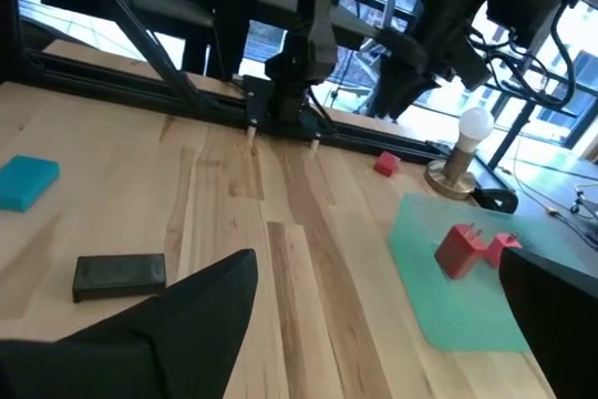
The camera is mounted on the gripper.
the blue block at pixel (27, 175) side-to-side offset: 31.2 centimeters left
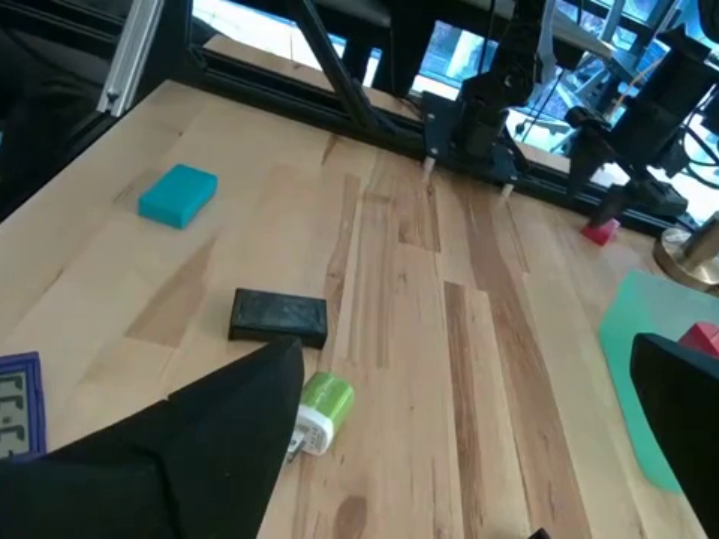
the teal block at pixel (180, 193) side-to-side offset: 20.8 centimeters left
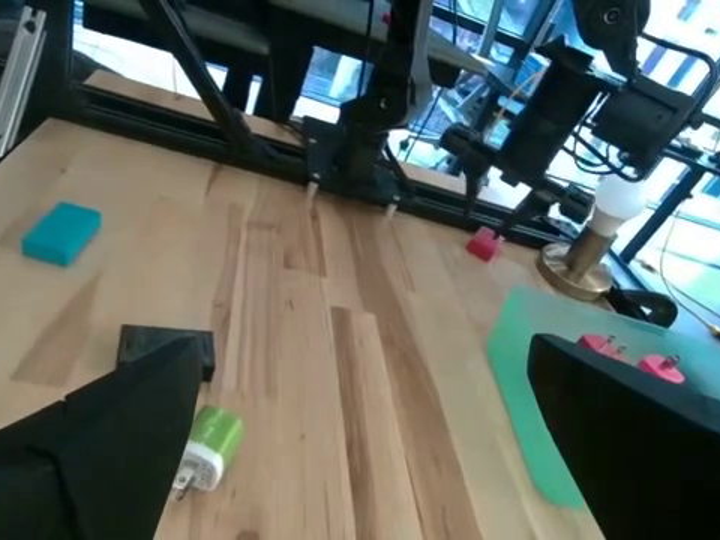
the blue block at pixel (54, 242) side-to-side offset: 22.0 centimeters left
